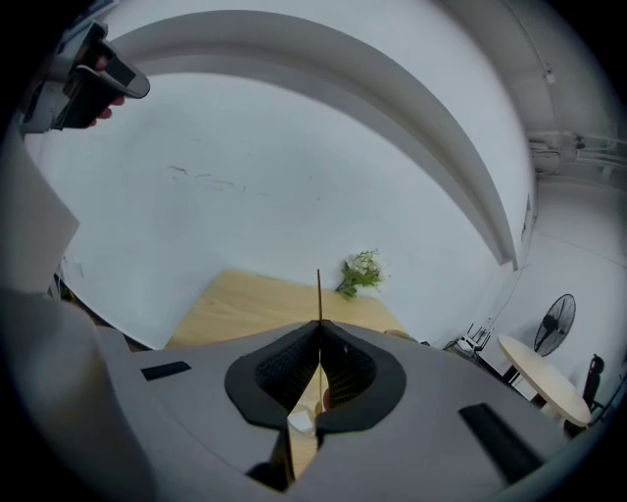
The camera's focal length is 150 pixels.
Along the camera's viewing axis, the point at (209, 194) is 14 inches out.
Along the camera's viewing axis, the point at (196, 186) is 14 inches out.
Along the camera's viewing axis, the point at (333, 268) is 21 inches out.
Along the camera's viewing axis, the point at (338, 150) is 16 inches out.
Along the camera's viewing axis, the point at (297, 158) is 15 inches out.
